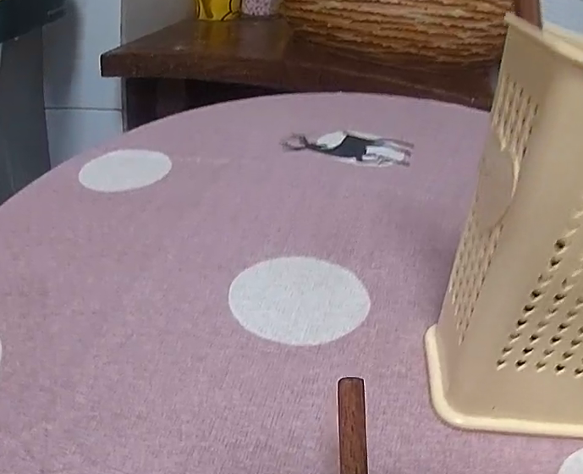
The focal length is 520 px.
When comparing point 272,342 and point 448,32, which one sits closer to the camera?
point 272,342

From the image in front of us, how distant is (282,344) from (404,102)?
0.40 m

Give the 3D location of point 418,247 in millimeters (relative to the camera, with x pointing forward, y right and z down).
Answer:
(310, 77, 5)

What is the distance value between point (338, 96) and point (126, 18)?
0.43 m

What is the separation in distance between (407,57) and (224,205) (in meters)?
0.45

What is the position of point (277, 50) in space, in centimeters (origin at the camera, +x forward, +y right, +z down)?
(72.2, -2.6, -27.3)

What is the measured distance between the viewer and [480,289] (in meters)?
0.17

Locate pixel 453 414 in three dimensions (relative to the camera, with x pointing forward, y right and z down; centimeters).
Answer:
(19.9, 6.7, 7.2)

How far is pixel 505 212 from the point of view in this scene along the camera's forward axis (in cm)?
15.6

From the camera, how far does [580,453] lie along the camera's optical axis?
0.19m

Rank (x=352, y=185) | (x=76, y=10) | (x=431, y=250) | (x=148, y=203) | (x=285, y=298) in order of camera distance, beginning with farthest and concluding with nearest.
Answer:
(x=76, y=10)
(x=352, y=185)
(x=148, y=203)
(x=431, y=250)
(x=285, y=298)

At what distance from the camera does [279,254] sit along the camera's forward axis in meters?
0.29

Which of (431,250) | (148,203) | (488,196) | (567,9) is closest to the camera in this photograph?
(488,196)

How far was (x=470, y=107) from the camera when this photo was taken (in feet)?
2.03

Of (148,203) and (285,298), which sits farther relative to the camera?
(148,203)

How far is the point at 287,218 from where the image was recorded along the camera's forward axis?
1.070 ft

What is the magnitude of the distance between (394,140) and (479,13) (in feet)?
1.02

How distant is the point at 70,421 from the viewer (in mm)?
190

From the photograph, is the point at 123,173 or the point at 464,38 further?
the point at 464,38

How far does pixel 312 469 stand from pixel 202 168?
10.03 inches

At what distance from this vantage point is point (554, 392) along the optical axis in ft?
0.60

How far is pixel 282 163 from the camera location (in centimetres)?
39.3

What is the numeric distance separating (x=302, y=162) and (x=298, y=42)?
448mm
